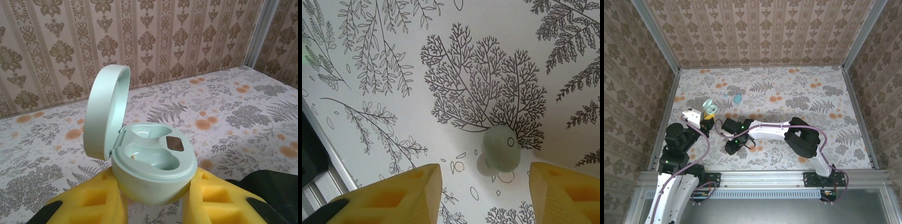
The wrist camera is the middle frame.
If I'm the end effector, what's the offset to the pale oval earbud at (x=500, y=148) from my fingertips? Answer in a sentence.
The end effector reaches the pale oval earbud at (x=500, y=148) with its fingertips after moving 7 millimetres to the right, 7 millimetres up and 7 millimetres forward.

